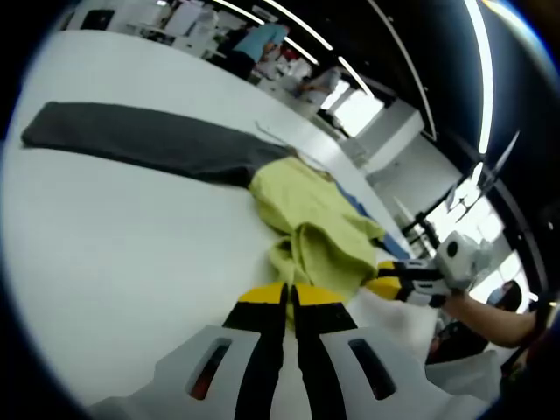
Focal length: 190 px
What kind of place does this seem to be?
It looks like a large indoor workspace or lab with people in the background.

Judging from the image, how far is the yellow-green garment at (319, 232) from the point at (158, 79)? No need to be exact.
0.41 meters

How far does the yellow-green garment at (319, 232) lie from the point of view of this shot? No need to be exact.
0.18 meters

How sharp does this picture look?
It looks rather soft and blurry, especially in the background.

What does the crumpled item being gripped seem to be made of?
Soft fabric

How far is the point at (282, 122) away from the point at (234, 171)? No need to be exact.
0.42 meters

